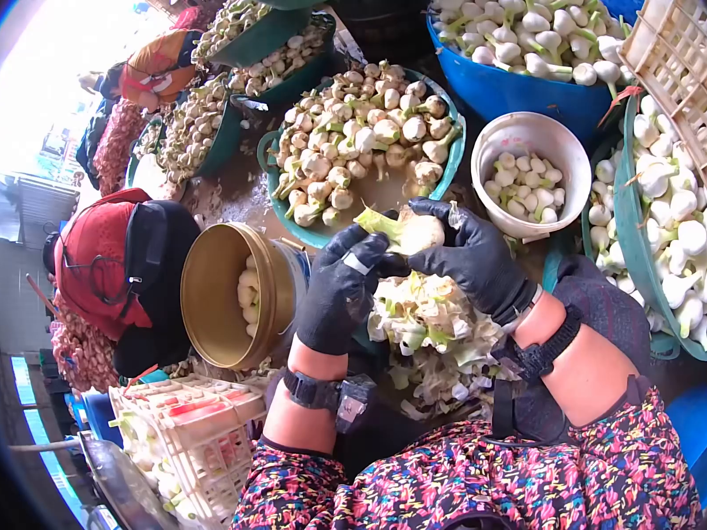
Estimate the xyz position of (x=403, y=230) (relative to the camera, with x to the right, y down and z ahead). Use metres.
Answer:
(0.051, -0.034, 0.271)

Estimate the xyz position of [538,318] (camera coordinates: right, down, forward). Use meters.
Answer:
(0.160, 0.047, 0.195)

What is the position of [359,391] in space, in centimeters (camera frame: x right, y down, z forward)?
(0.4, 12.8, 25.6)

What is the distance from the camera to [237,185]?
1.026 m

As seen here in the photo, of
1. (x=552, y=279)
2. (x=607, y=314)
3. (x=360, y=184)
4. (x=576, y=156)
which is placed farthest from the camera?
(x=360, y=184)

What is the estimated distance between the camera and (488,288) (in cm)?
21.3

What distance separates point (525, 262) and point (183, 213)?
101.6cm

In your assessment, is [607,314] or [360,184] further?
[360,184]

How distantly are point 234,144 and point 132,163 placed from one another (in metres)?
0.884

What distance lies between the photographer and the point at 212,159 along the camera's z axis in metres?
1.112

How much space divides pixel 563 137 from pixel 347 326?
0.559 metres

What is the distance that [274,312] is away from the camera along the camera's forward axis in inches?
18.78

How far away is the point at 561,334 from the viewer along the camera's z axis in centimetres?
18.6

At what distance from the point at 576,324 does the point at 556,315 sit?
0.028 metres

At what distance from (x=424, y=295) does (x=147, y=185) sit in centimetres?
125.9

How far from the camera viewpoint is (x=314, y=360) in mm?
270

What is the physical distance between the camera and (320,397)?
0.269 metres

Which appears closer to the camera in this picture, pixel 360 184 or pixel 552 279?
pixel 552 279

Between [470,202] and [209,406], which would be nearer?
[209,406]

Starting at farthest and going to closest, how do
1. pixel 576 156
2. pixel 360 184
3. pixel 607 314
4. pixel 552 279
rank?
pixel 360 184, pixel 552 279, pixel 576 156, pixel 607 314

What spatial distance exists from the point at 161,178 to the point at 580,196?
150.9cm

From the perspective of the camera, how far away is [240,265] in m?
0.686

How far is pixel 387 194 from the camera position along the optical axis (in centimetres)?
65.1
